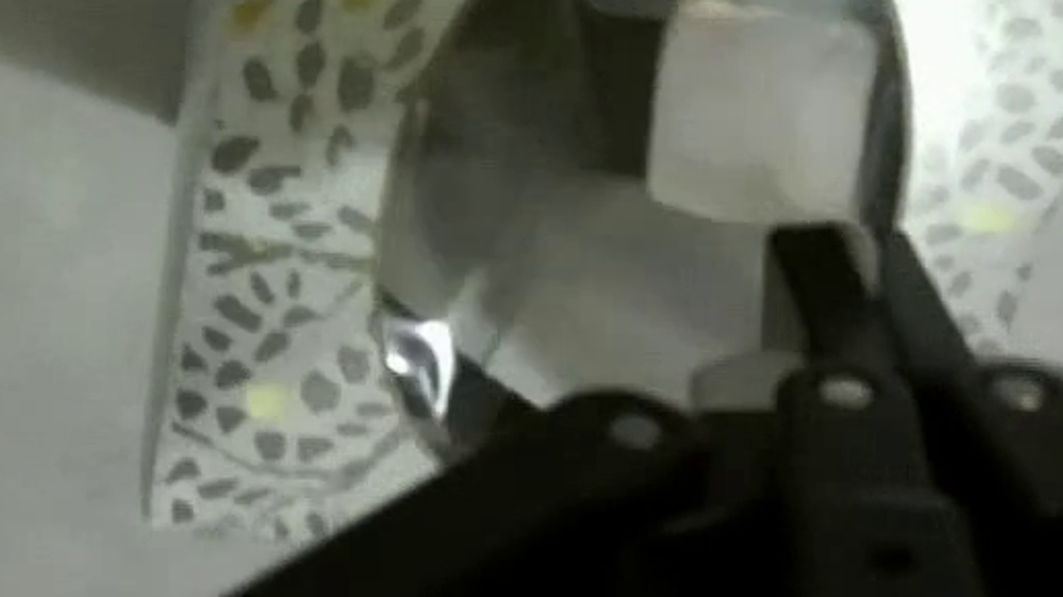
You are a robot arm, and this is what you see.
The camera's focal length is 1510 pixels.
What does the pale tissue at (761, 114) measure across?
0.025 m
